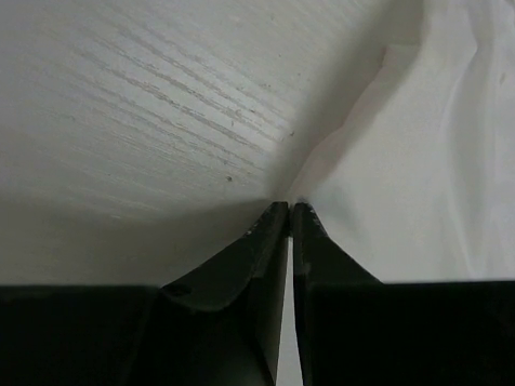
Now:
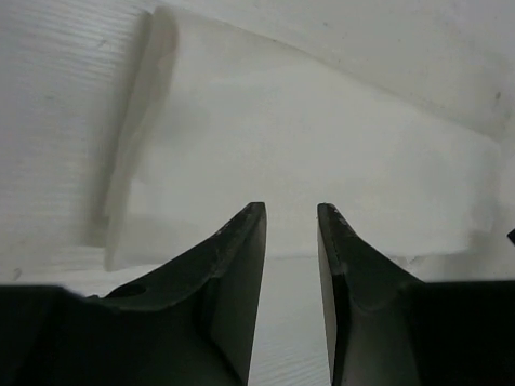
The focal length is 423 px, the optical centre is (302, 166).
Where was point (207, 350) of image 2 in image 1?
on the gripper
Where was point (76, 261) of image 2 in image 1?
out of view
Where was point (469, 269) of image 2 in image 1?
out of view
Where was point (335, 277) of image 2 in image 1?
on the gripper
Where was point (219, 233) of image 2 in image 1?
on the gripper
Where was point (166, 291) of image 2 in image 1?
on the gripper
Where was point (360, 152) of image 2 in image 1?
out of view
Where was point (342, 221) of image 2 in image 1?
on the gripper
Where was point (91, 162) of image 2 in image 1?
out of view
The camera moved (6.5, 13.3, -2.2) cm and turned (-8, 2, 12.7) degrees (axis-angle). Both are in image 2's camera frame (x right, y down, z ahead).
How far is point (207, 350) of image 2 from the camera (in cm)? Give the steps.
Same point in image 1: it moves with the camera, so can't triangulate
Estimated depth ≈ 7.0 cm
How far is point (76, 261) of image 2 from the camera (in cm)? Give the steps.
Same point in image 1: out of view, so can't triangulate
Estimated depth ≈ 18.2 cm
